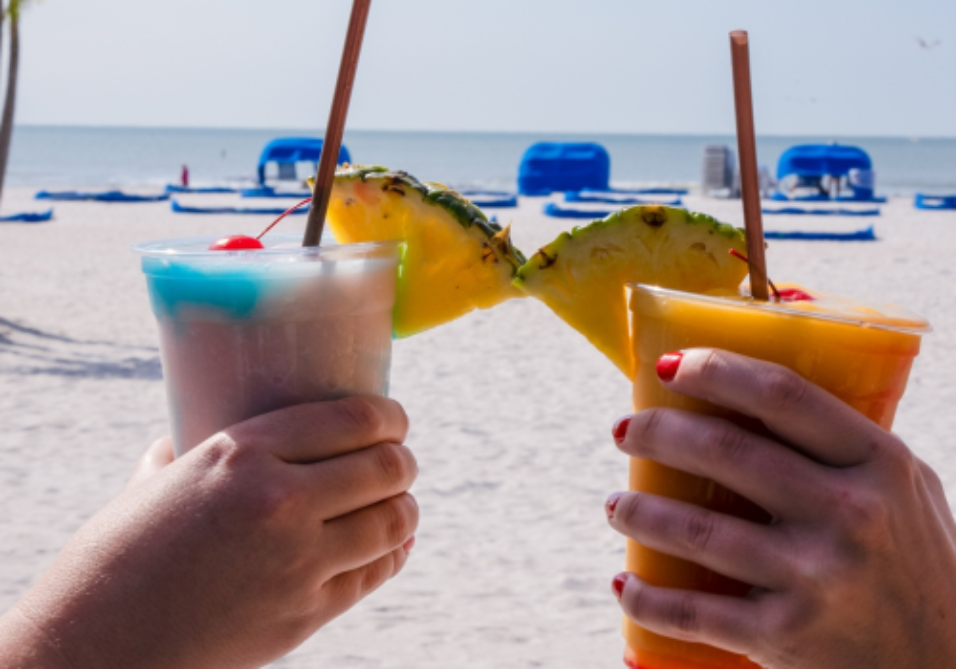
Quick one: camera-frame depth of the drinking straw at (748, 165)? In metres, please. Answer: 0.470 m
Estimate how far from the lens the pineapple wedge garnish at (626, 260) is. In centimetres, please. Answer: 50.7 cm
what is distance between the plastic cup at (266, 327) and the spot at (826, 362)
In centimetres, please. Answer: 18.5 cm
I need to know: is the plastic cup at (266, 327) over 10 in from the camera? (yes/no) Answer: yes
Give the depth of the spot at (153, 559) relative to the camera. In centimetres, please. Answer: 43.1 cm
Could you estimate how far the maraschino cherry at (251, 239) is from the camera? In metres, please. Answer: 0.512 m
